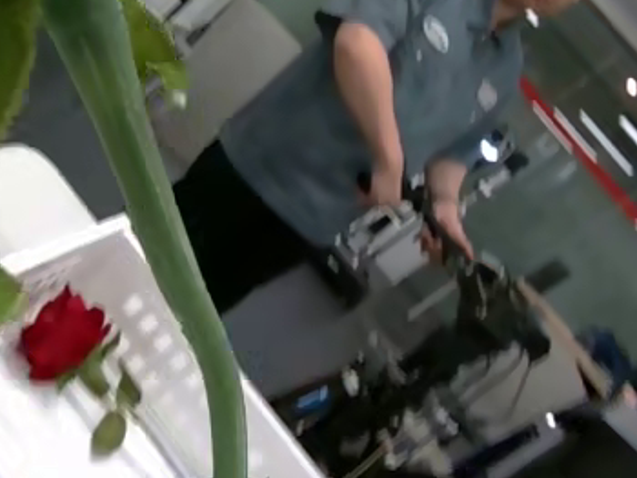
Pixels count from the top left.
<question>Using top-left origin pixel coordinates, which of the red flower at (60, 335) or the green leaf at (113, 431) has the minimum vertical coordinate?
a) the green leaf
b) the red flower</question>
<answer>b</answer>
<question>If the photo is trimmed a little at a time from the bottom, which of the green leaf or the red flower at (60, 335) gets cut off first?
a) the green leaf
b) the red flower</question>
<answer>a</answer>
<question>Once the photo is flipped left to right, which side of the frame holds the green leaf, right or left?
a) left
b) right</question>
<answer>b</answer>
